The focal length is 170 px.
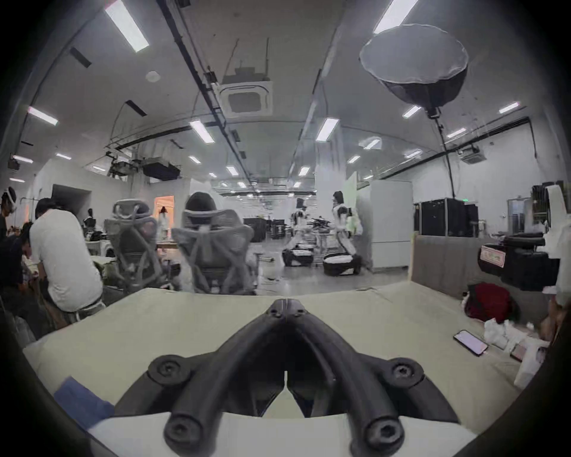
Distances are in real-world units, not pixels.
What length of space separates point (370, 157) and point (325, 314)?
7.75m

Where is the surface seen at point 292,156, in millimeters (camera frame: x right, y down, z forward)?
(311, -3338, 7351)

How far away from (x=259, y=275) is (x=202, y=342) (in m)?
2.53

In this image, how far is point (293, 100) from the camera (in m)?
4.24

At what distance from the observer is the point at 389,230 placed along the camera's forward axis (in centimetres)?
285.5

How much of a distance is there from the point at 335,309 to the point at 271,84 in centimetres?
314.1

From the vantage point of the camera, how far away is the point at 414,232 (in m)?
1.04

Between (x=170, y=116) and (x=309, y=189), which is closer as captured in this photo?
(x=170, y=116)

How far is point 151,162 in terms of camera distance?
4560mm

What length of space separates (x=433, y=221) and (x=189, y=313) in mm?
4726

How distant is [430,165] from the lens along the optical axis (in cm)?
491.1

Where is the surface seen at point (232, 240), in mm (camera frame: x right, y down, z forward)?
(-314, 69, 960)

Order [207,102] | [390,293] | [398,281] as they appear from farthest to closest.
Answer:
[207,102] > [398,281] > [390,293]

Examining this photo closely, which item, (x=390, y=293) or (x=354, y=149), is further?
(x=354, y=149)

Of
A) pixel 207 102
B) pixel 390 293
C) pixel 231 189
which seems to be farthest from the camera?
pixel 231 189

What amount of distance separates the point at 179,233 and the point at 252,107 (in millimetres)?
3017

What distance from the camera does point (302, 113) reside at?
4972 mm

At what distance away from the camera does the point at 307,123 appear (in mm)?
4639

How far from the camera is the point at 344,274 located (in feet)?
9.29

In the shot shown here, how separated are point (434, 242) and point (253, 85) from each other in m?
3.16

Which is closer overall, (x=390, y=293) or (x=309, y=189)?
(x=390, y=293)

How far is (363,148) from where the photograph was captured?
6.16 meters

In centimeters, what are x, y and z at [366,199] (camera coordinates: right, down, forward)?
(163.5, -61.1, 317.9)
